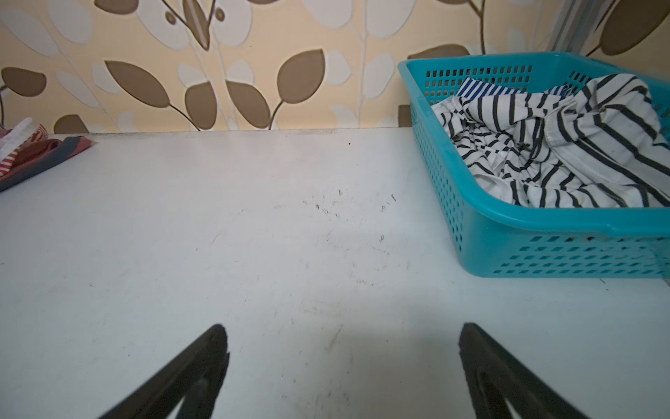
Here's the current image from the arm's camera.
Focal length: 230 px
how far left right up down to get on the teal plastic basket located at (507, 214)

9.4 cm to the right, 2.6 cm up

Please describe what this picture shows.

Two dark gripper fingers reach over a scuffed white surface, with a teal basket of striped cloth on the right, some reddish and dark fabric at the left edge, and leaf-patterned wallpaper behind.

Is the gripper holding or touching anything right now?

No, the gripper's fingers are open with nothing between them.

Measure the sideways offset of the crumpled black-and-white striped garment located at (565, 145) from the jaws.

25.6 cm to the right

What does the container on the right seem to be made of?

Molded plastic

